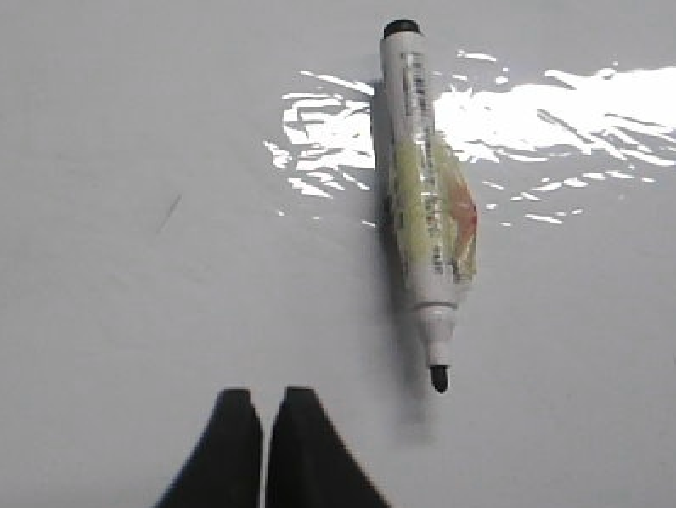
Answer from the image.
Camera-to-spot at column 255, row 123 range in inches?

12.0 in

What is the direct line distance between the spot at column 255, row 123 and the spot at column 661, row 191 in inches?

5.7 in

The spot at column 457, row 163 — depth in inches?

11.7 in

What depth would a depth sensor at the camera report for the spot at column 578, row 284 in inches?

11.5 in

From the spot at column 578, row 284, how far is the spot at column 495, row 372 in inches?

1.7 in

